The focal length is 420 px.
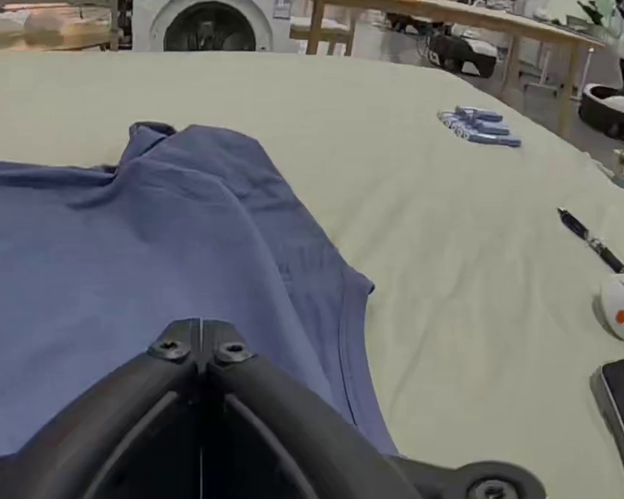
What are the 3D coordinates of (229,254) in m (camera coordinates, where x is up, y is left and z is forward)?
(-0.005, 0.068, 0.349)

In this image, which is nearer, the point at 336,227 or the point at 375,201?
the point at 336,227

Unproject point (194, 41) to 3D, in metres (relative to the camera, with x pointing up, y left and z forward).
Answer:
(0.772, 0.421, 1.395)

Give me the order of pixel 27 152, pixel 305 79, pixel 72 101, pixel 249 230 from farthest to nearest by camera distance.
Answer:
pixel 305 79 → pixel 72 101 → pixel 27 152 → pixel 249 230

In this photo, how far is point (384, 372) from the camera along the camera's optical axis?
0.297 m

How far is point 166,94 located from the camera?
64.3 centimetres

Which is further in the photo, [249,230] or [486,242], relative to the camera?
[486,242]

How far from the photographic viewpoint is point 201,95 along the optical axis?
0.658 m

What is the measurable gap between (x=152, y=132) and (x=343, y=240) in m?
0.233

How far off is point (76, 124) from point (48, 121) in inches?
1.78

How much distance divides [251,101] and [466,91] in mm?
598

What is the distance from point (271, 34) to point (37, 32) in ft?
3.869

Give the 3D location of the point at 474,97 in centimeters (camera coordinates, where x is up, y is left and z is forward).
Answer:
(33.7, -41.1, 95.2)

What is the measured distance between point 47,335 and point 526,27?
2.127 metres

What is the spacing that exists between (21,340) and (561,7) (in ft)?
18.792

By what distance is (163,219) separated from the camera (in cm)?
36.3

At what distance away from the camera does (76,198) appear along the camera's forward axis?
363 mm

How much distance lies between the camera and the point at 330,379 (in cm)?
28.6

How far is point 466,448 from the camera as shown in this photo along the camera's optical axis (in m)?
0.258

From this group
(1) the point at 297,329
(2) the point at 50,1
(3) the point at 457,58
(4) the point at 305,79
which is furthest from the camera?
(3) the point at 457,58

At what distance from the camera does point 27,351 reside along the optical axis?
0.239 meters

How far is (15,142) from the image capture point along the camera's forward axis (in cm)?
42.3

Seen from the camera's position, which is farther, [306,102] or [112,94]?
[306,102]
